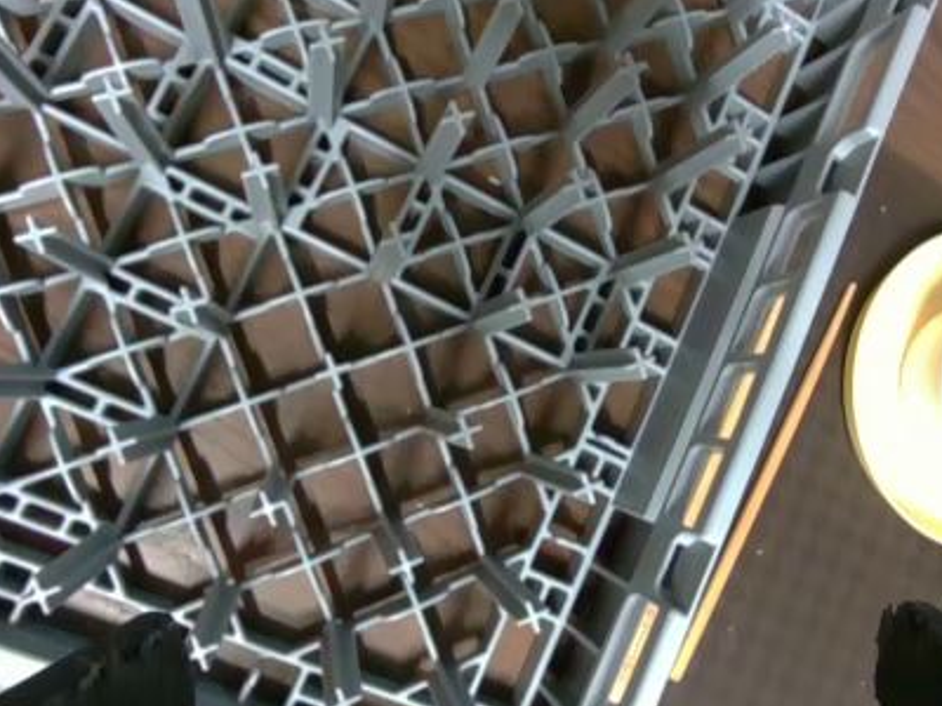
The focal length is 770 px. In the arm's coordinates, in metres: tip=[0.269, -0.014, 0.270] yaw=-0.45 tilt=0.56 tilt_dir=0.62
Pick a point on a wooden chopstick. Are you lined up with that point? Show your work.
Wooden chopstick: pixel (837, 321)
Going straight down, the gripper lands at: (354, 465)
Offset right in the image ≈ 0.264 m
Offset up in the image ≈ 0.076 m
Image right, in the arm's axes = (cos(yaw), sin(yaw)) = (cos(-0.45), sin(-0.45)) = (0.900, -0.435)
Image up, in the arm's axes = (-sin(yaw), cos(yaw)) = (0.435, 0.900)
Move = offset right * image right + offset up * image up = 0.264 * (0.900, -0.435) + 0.076 * (0.435, 0.900) = (0.271, -0.046) m
Target = tip + move = (0.269, -0.014) + (0.271, -0.046) = (0.540, -0.060) m
Distance to move = sqrt(0.271^2 + (-0.046)^2) = 0.275 m
Lined up (within 0.02 m)? 0.275 >= 0.02, so no
